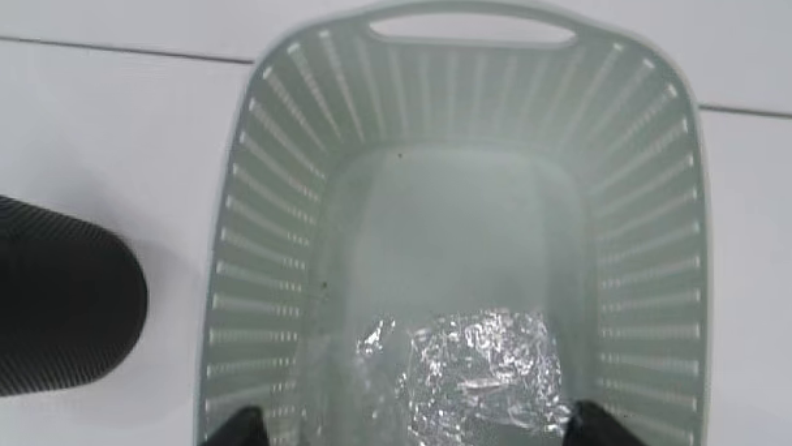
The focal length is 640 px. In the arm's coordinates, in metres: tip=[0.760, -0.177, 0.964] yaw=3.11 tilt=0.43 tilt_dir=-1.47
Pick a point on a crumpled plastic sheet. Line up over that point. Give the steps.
Crumpled plastic sheet: at (461, 393)
Where the gripper would land: (425, 345)
Gap right in the image ≈ 0.016 m
Gap up in the image ≈ -0.021 m
Image right, in the arm's axes = (cos(yaw), sin(yaw)) = (cos(3.11), sin(3.11)) = (-1.000, 0.032)
Image up, in the arm's axes = (-sin(yaw), cos(yaw)) = (-0.032, -1.000)
Move = gap right * image right + gap up * image up = 0.016 * (-1.000, 0.032) + (-0.021) * (-0.032, -1.000) = (-0.015, 0.022) m
New position = tip + move = (0.760, -0.177) + (-0.015, 0.022) = (0.745, -0.155) m
Distance to move = sqrt((-0.015)^2 + 0.022^2) = 0.027 m
Lined up before moving (within 0.02 m)? 0.027 >= 0.02, so no
